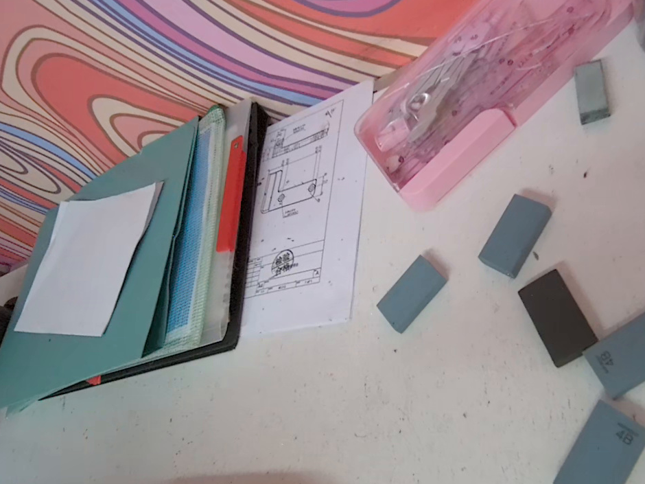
How much more depth does the spot at [186, 171] have than the spot at [259, 445] (cm)?
Answer: 16.0 cm
How much more depth does the spot at [483, 114] have than the spot at [565, 220] (cm)?
Answer: 5.5 cm
How much more depth does the spot at [208, 33] have than the spot at [414, 230] (cm)?
Answer: 12.4 cm
What's the distance from my viewpoint to the spot at [442, 8] (cm)?
Answer: 39.4 cm
